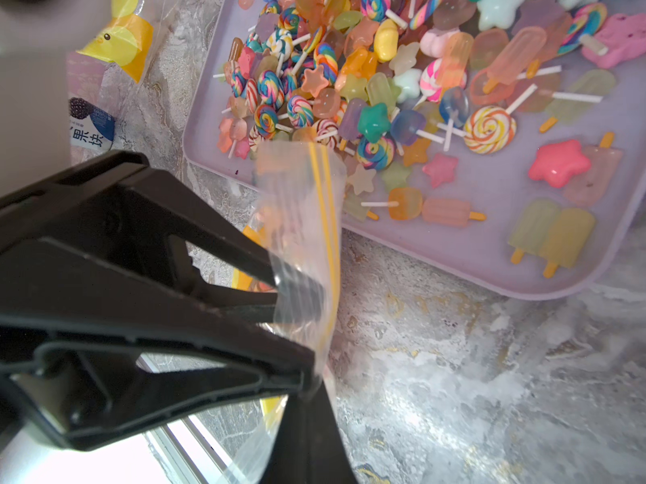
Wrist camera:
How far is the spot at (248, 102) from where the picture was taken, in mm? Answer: 262
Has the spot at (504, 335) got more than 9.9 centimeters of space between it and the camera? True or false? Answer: true
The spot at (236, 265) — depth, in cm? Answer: 9.8
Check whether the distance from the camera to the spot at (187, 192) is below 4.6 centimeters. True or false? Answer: false
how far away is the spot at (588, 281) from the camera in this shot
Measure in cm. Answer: 14.1
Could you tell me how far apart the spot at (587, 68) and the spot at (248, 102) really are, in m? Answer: 0.244
